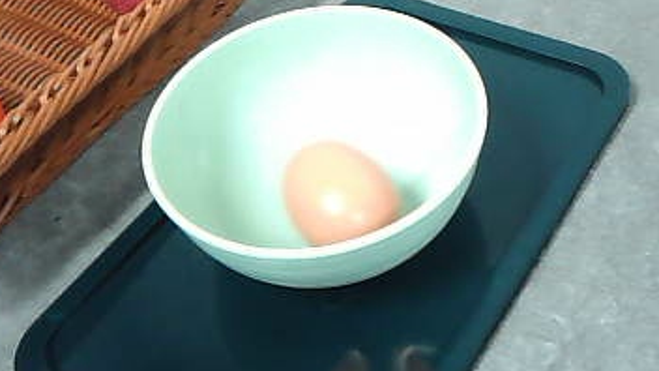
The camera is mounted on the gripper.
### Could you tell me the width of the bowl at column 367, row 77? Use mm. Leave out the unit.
127

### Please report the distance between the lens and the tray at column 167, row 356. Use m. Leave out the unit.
0.335

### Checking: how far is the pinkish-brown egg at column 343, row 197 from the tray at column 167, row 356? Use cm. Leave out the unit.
9.4

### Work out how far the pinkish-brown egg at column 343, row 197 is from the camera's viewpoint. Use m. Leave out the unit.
0.344

